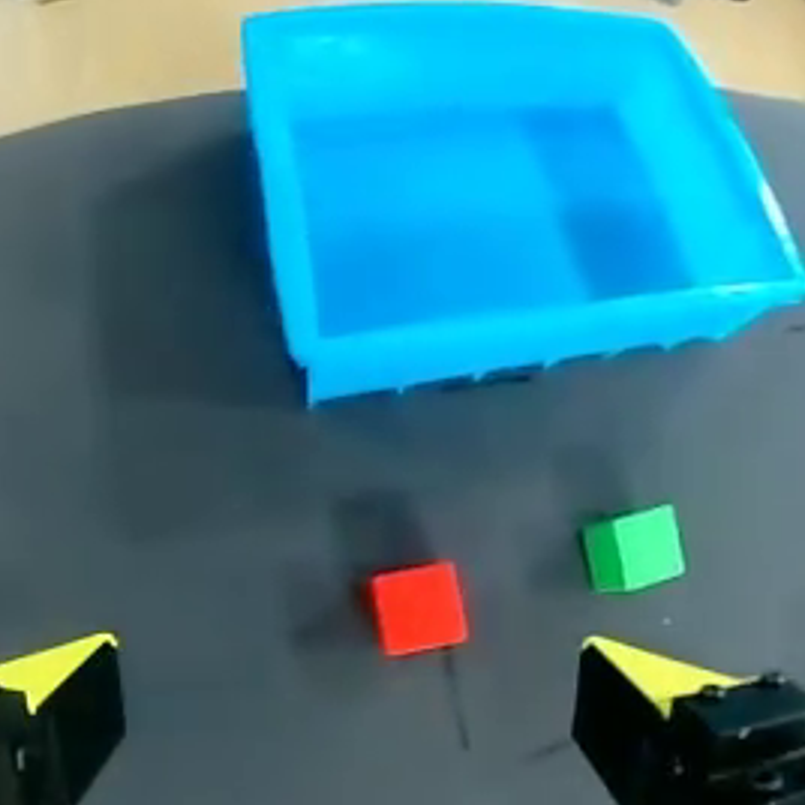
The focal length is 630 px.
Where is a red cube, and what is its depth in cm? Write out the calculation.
Position in the image: (416, 599)
Opposite edges: (377, 617), (460, 600)
Apparent size = √((460 − 377)² + (617 − 600)²) = 85 px
Real size ≈ 3.0 cm
Depth = focal length × real size ÷ apparent size = 630 × 3.0 ÷ 85 = 22.2 cm
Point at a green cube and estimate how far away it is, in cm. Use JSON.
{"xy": [635, 551], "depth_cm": 22.6}
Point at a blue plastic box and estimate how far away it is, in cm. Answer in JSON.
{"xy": [509, 190], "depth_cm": 29.6}
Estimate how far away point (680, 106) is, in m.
0.266
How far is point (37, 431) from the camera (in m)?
0.250
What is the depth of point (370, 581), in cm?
22.1
